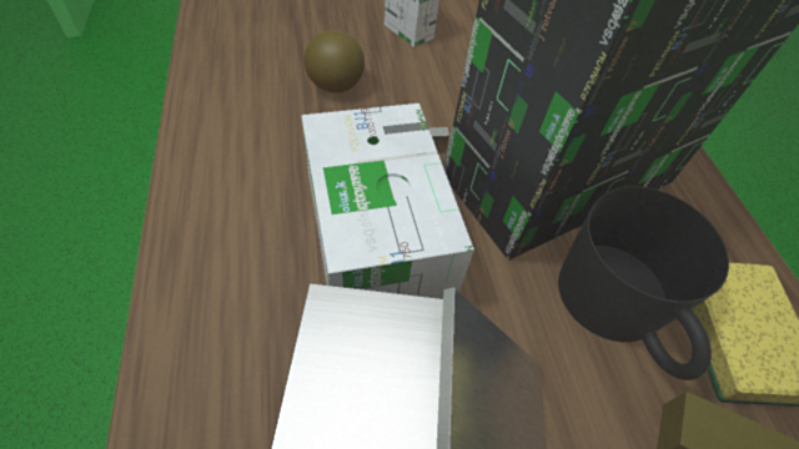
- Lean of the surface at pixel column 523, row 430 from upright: 39°
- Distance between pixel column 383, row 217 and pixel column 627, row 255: 8.0 inches
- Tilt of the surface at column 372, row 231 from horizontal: 0°
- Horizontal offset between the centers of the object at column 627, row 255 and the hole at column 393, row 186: 6.8 inches
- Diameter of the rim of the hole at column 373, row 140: 0.4 inches
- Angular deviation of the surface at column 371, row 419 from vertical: 90°
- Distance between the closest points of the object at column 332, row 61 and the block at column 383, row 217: 3.3 inches
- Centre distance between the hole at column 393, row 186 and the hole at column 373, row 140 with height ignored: 1.8 inches
